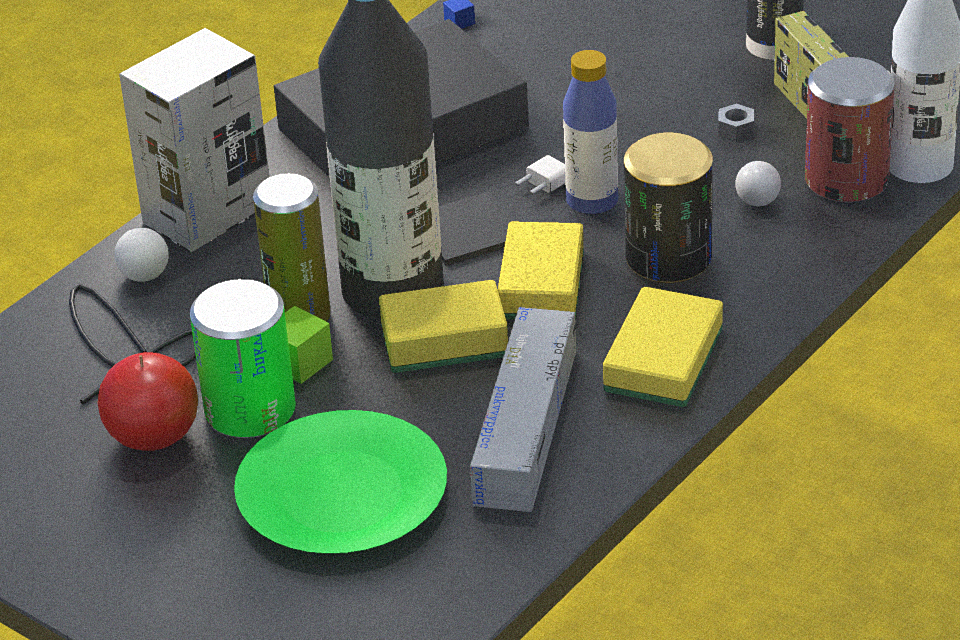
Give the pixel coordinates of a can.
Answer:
(849, 129)

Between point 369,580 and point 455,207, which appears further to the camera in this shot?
point 455,207

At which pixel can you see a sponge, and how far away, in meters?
[443,326], 2.184 meters

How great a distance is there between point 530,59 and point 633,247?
355mm

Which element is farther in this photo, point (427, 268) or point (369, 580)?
point (427, 268)

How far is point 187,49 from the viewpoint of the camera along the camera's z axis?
2301 mm

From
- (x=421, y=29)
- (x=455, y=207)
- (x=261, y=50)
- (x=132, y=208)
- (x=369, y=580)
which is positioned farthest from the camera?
(x=261, y=50)

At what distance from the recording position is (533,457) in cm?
204.2

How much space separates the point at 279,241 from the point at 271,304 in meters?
0.095

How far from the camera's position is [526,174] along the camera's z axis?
239.3 cm

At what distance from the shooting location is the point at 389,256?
7.253 ft

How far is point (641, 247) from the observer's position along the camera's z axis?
225.5cm

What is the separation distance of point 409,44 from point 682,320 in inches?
12.54

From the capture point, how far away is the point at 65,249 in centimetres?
387.8

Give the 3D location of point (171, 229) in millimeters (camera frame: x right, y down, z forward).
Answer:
(-271, -79, 2342)

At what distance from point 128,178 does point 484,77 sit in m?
1.656

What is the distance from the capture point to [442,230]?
233.5cm

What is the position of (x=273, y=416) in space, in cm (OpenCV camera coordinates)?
(-16.5, 7.7, 213.0)

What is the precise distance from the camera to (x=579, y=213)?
235.6 cm
